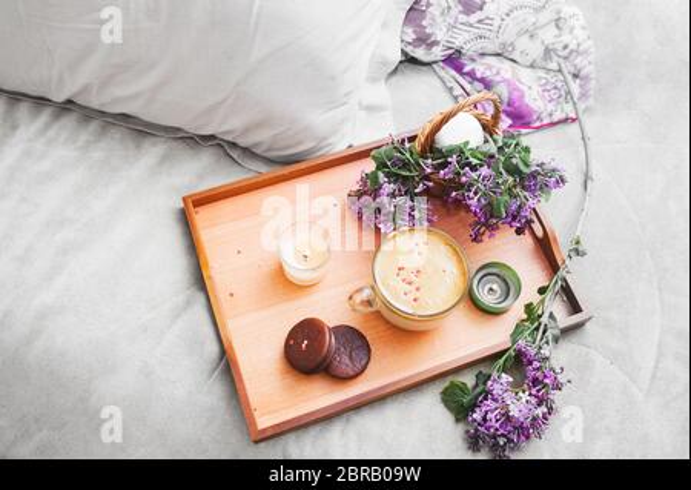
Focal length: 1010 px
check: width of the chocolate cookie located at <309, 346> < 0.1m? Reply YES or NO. YES
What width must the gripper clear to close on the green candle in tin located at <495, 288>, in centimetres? 5.5cm
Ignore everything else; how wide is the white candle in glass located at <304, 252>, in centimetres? I'd put it at 5.2cm.
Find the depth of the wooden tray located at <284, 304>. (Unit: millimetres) 1076mm, roughly.
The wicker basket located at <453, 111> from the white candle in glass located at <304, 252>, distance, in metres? That's roughly 0.217m.
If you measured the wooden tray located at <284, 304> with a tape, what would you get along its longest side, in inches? Roughly 16.0in at its longest.
